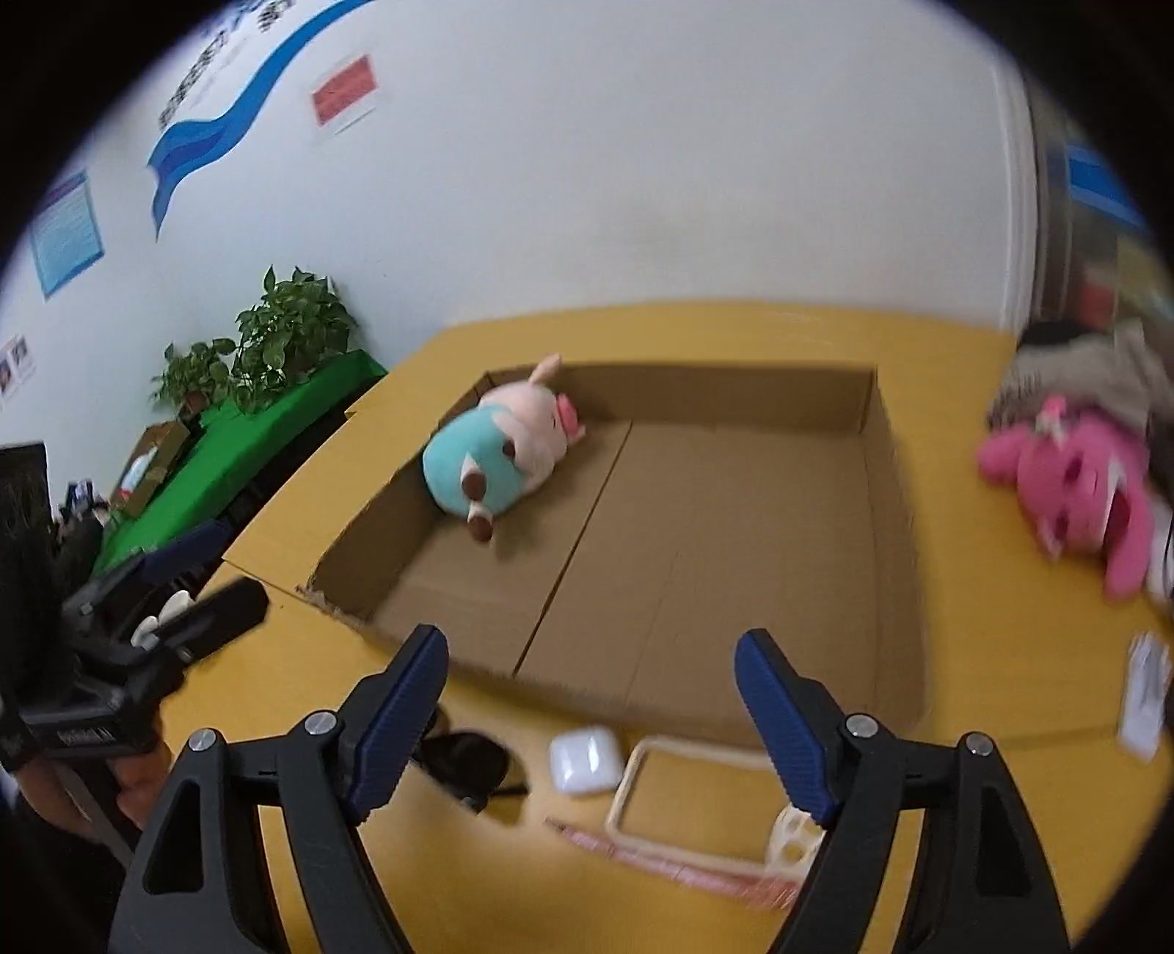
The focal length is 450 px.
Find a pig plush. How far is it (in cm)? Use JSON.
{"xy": [499, 452], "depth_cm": 40.1}
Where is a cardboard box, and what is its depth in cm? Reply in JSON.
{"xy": [719, 501], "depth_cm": 40.2}
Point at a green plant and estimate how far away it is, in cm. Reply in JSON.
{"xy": [299, 326], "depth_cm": 96.9}
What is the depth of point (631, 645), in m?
0.318
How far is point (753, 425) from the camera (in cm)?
46.5
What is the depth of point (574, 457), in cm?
49.5
